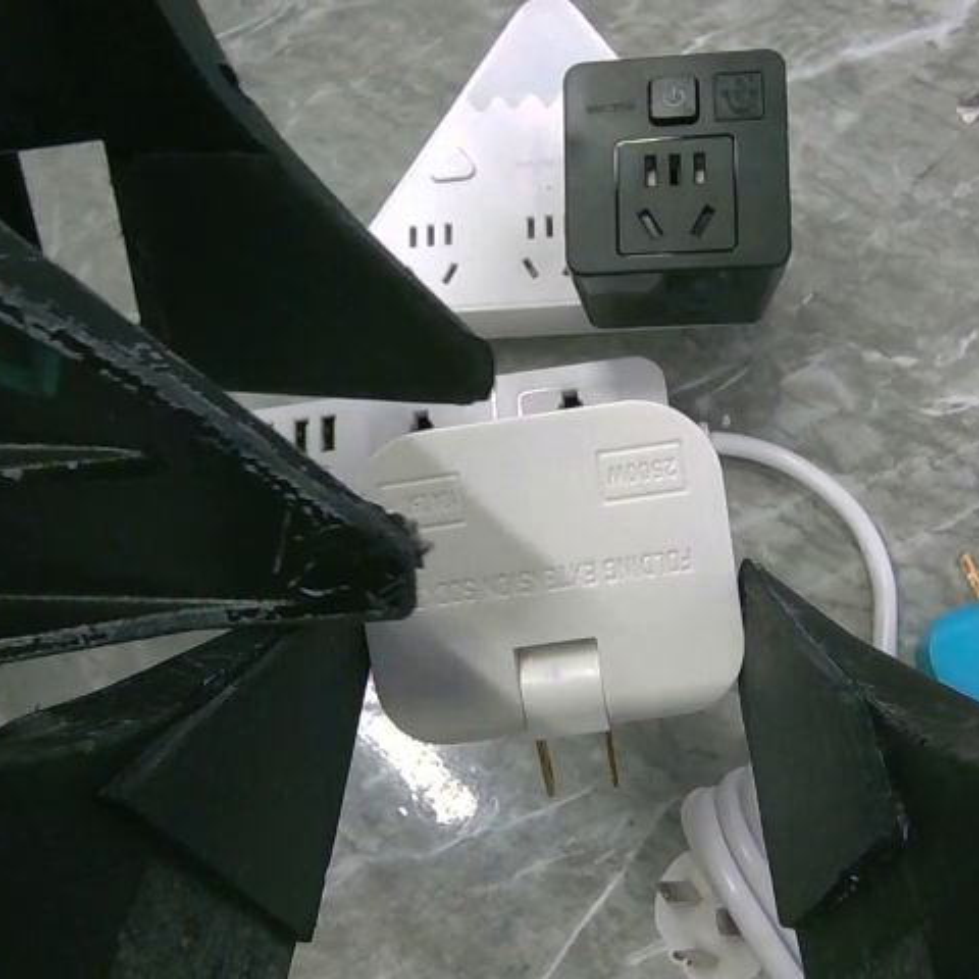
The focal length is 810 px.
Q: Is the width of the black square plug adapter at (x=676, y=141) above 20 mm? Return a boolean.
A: true
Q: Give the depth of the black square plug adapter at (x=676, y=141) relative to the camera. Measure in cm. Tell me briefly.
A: The black square plug adapter at (x=676, y=141) appears at a camera distance of 20.9 cm.
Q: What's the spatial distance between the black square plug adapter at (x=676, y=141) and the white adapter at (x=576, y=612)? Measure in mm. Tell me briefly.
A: Straight-line distance, the black square plug adapter at (x=676, y=141) to the white adapter at (x=576, y=612): 136 mm.
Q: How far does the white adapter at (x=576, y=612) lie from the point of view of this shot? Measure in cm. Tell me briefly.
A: In camera coordinates, the white adapter at (x=576, y=612) has a depth of 13.4 cm.
